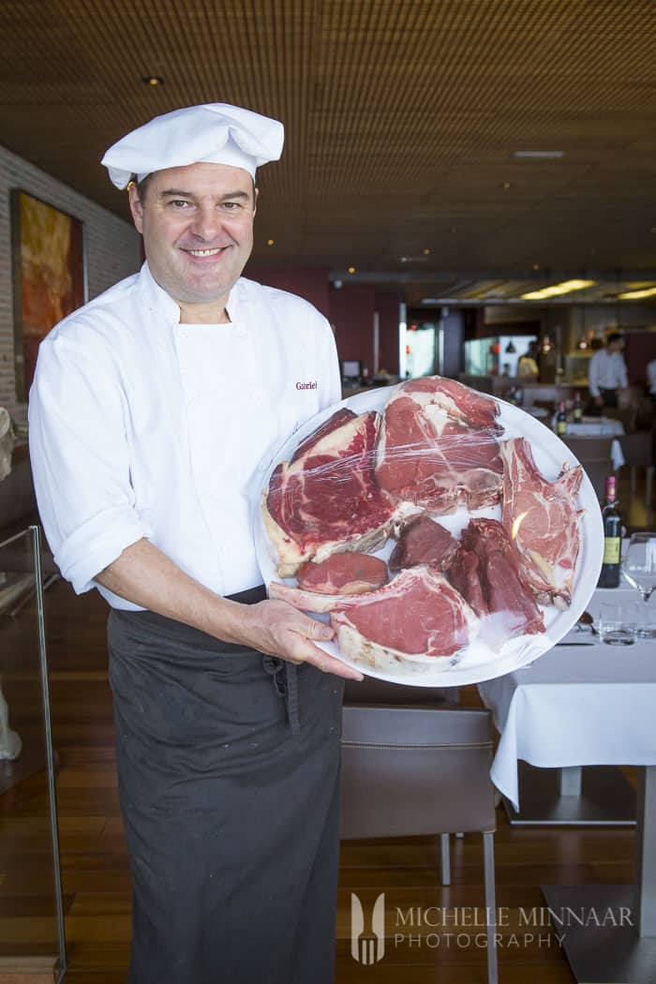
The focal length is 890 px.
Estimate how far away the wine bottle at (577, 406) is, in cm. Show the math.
Endpoints: (577, 390), (577, 422)
Actual span ≈ 31.0 cm
Span in the image = 422 - 390 = 32 px
Depth = focal length * actual span / span in the image = 890 * 31.0 / 32 = 862.2 cm
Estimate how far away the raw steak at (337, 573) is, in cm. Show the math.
Endpoints: (297, 574), (388, 573)
Actual span ≈ 12.4 cm
Span in the image = sqrt((388 - 297)^2 + (574 - 573)^2) = 91 px
Depth = focal length * actual span / span in the image = 890 * 12.4 / 91 = 121.3 cm
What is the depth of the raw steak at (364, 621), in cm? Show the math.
Endpoints: (270, 597), (444, 577)
Actual span ≈ 23.2 cm
Span in the image = sqrt((444 - 270)^2 + (597 - 577)^2) = 175 px
Depth = focal length * actual span / span in the image = 890 * 23.2 / 175 = 118.0 cm
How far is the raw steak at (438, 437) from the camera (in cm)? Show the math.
Endpoints: (437, 376), (437, 515)
Actual span ≈ 19.5 cm
Span in the image = 515 - 376 = 139 px
Depth = focal length * actual span / span in the image = 890 * 19.5 / 139 = 124.9 cm
